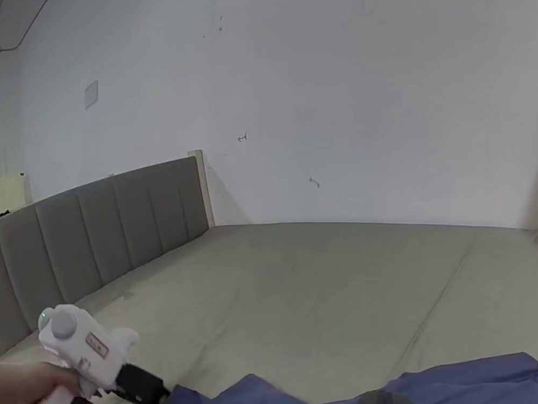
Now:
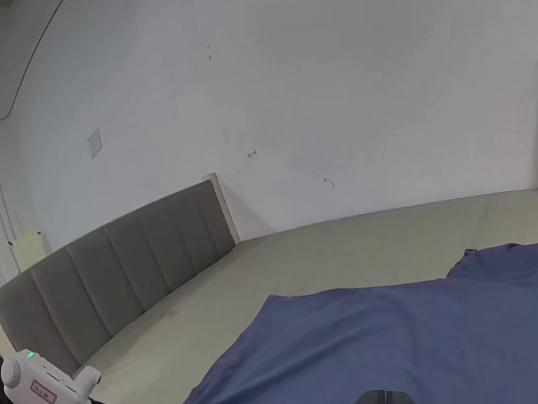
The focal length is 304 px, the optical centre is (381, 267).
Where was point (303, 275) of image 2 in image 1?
[268, 281]
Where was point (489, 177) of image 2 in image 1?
[479, 208]
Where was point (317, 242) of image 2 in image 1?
[290, 245]
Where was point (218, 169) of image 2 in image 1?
[205, 147]
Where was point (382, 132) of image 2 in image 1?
[379, 141]
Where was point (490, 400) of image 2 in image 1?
out of view
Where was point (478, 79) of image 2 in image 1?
[489, 107]
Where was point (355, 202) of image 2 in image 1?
[338, 209]
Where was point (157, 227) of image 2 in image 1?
[130, 198]
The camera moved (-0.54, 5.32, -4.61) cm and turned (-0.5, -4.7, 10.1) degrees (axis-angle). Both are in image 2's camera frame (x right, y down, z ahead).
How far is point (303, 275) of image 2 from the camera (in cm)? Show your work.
In image 1: (268, 281)
Lens distortion: too large to triangulate
Depth: about 79.4 cm
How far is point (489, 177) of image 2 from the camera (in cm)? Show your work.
In image 1: (479, 208)
Lens distortion: too large to triangulate
Depth: about 109.7 cm
